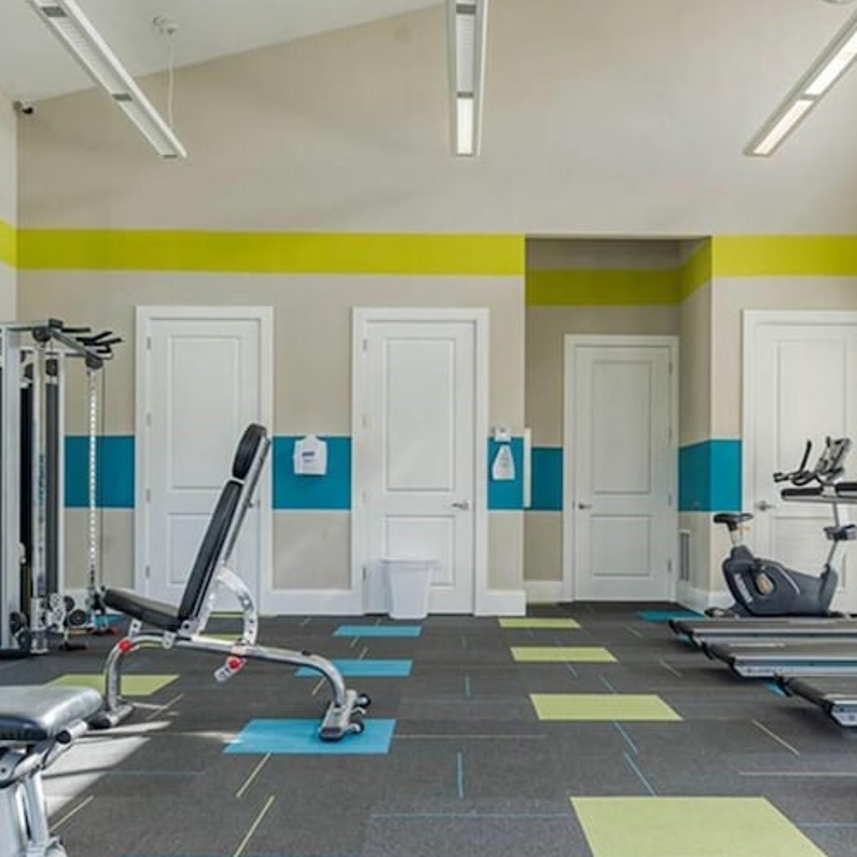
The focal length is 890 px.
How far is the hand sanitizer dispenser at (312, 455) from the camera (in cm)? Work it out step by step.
Endpoints: (309, 434), (309, 476)
Actual span ≈ 34.1 cm
Span in pixels = 476 - 434 = 42 px
Distance = focal length × actual span / span in pixels = 890 × 34.1 / 42 = 722.6 cm
